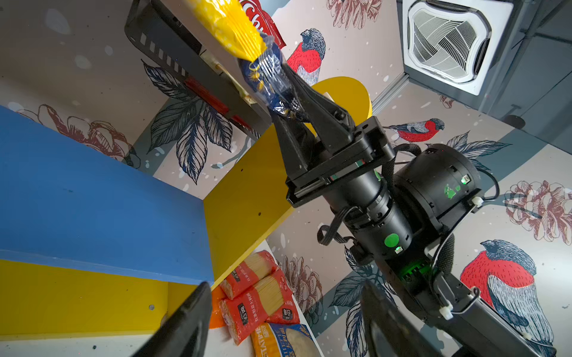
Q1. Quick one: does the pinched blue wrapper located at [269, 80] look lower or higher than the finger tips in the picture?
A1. Higher.

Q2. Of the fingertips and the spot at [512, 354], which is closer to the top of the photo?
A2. The fingertips.

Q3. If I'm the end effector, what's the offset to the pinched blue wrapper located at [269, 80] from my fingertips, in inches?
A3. 0.4 in left, 3.1 in up and 3.6 in forward.

